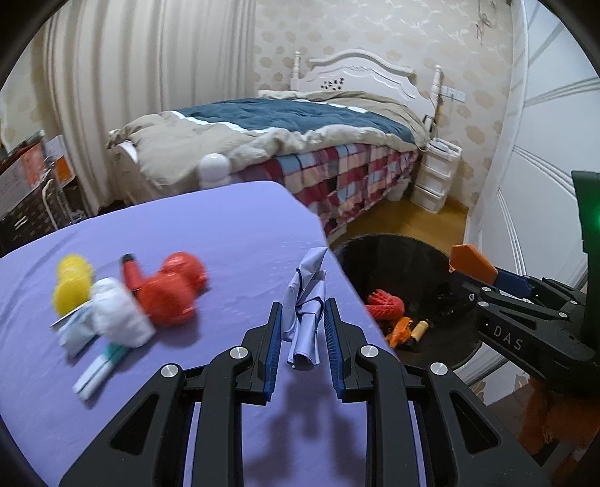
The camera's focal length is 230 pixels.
The lavender crumpled paper at (306, 306) or the red bristly ball at (384, 305): which one is nearer the camera?
=> lavender crumpled paper
From where the camera stands, is the white wad at (120, 318) or the orange scrap at (399, 330) closer?
=> white wad
distance camera the spot at pixel (491, 325)
Measure in inches.
=> 3.4
From where the camera sits, does the spot at pixel (270, 171) lie nearer than the purple table at (187, 232)?
=> no
Of the spot at pixel (363, 75) and the spot at pixel (317, 308), which sits deeper in the scene?
=> spot at pixel (363, 75)
How far would I have to move to get from the lavender crumpled paper at (306, 306) to the purple table at (187, 232) in a straight line in inches?
=> 8.3
